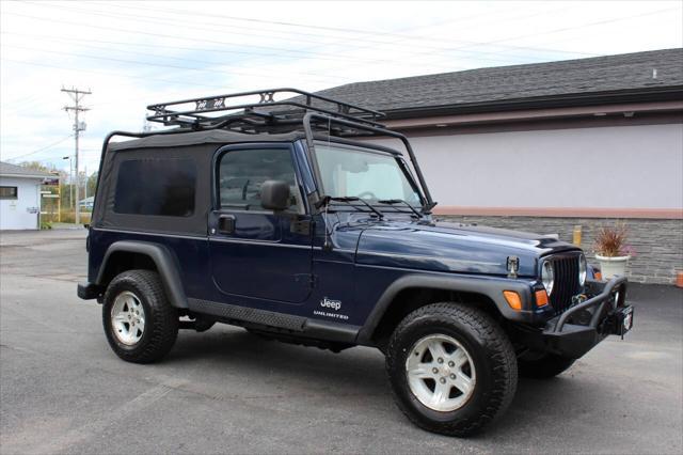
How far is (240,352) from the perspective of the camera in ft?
19.6

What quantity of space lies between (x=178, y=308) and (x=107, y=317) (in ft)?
2.83

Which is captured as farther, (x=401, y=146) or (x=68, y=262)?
(x=68, y=262)

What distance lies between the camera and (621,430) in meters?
4.04

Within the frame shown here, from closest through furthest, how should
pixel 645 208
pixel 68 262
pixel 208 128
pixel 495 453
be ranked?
pixel 495 453, pixel 208 128, pixel 645 208, pixel 68 262

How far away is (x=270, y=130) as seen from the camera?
5.48 metres

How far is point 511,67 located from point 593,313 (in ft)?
39.4

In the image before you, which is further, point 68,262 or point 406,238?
point 68,262

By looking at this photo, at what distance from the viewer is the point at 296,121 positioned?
5.21 m

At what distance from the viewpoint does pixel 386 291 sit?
4.05m

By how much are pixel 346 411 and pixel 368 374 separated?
1.00 metres

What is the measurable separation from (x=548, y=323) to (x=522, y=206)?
795 centimetres

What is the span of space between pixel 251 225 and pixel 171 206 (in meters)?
1.01

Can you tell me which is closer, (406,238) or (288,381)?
(406,238)

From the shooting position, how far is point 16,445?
3662 millimetres

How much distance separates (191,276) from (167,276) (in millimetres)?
238

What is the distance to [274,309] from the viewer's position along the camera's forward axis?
462cm

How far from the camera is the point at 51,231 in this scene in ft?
103

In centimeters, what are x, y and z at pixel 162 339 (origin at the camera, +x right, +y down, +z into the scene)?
(-158, 99, 526)

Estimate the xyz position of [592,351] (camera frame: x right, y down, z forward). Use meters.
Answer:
(2.65, 1.31, 6.27)

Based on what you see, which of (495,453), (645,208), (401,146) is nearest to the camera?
(495,453)

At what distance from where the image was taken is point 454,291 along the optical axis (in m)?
3.92

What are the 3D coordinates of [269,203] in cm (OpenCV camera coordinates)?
(-52, -17, 431)
